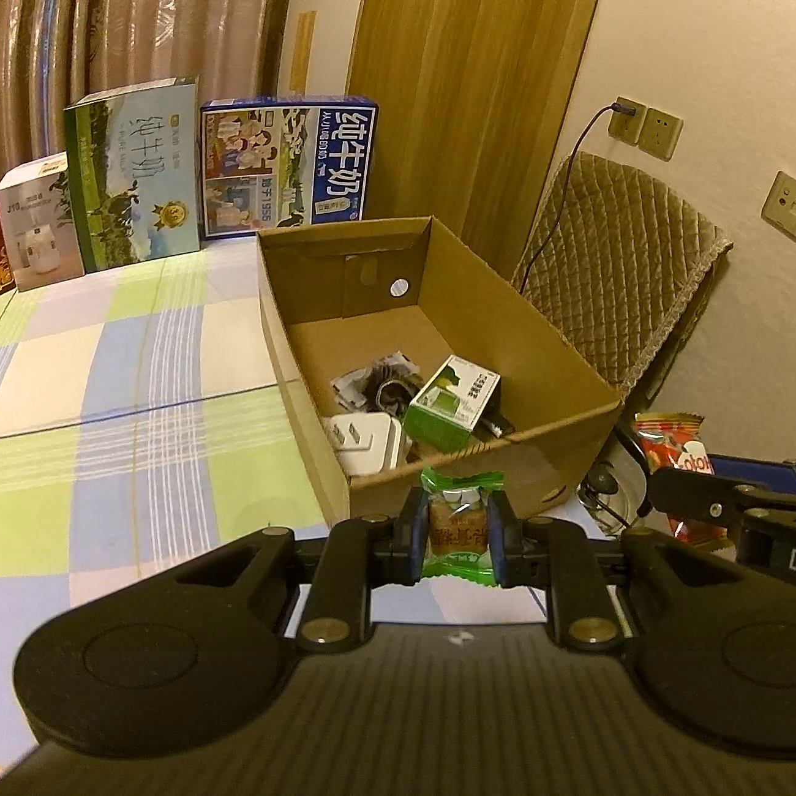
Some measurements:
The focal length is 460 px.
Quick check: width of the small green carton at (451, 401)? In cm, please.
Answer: I'd estimate 5.6 centimeters.
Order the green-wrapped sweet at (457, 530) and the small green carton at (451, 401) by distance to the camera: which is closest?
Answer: The green-wrapped sweet is in front.
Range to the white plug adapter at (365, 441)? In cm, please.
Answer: Roughly 32.4 centimeters from the viewpoint.
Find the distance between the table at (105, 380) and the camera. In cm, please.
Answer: About 39.1 centimeters.
